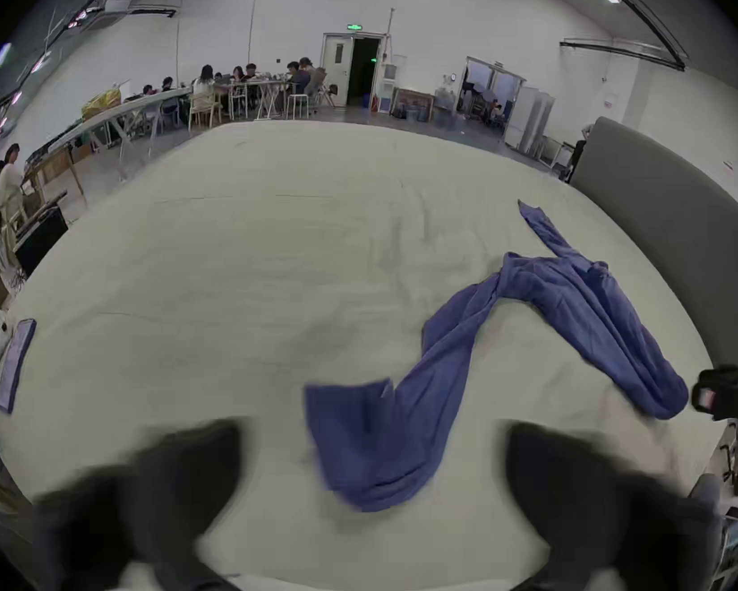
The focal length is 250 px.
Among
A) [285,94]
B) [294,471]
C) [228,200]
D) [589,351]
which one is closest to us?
[294,471]

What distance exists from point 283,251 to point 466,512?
333 mm

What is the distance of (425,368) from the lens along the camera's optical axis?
0.708 ft

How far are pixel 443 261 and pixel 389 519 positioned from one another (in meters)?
0.30

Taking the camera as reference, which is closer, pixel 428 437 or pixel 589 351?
pixel 428 437

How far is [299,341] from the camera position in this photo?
8.85 inches

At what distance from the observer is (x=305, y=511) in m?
0.13

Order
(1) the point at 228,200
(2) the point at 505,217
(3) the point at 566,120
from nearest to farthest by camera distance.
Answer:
1. (1) the point at 228,200
2. (2) the point at 505,217
3. (3) the point at 566,120

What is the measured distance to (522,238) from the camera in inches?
17.02

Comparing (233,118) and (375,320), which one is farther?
(233,118)

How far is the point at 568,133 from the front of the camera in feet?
16.37

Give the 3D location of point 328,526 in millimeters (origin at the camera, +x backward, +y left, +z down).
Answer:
(-125, 29, 157)

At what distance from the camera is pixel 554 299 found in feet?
0.93

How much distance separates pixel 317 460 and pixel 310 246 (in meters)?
0.25

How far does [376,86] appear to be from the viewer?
4912 mm

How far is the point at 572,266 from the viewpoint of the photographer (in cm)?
36.1

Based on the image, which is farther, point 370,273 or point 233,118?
point 233,118

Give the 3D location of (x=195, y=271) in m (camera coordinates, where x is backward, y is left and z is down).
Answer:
(-0.267, 0.214, -0.031)

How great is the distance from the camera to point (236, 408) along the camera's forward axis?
173 millimetres

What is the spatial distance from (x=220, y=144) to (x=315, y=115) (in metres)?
4.88

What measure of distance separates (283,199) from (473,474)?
1.506 ft

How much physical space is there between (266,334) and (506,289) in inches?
11.20

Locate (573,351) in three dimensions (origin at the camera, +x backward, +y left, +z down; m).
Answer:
(-0.254, -0.266, 0.070)
